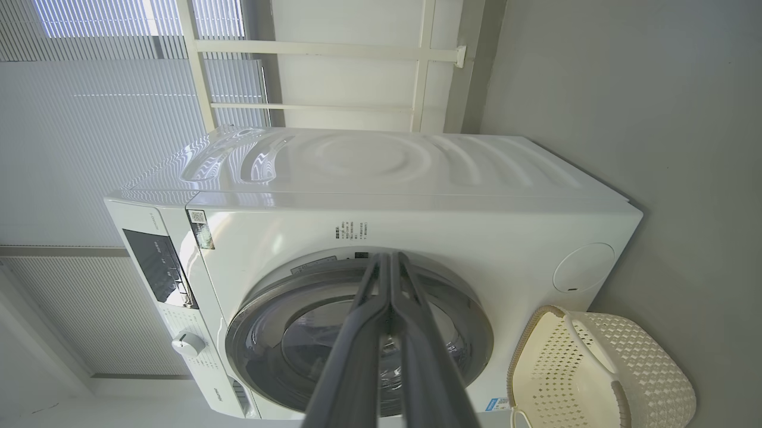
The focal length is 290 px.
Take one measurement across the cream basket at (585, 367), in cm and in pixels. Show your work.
Physical size ≈ 26.6 cm
Edge pixels: (510, 367), (678, 367)
Size in the image = 678 - 510 = 168 px
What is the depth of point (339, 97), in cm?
112.3
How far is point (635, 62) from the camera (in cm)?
46.0
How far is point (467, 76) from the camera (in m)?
1.014
